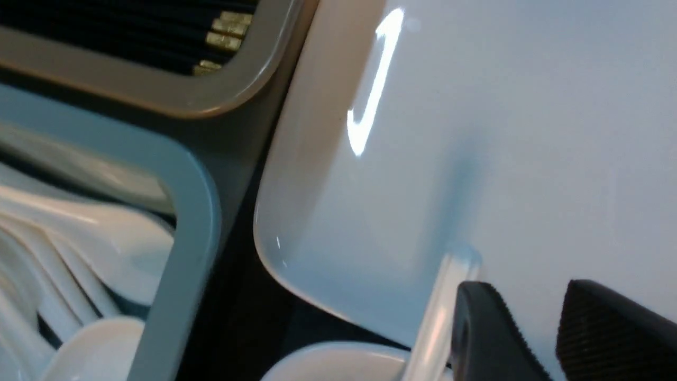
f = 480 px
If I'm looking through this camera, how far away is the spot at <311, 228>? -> 235 millimeters
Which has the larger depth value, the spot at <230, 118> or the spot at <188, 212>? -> the spot at <230, 118>
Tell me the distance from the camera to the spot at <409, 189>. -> 233 millimeters
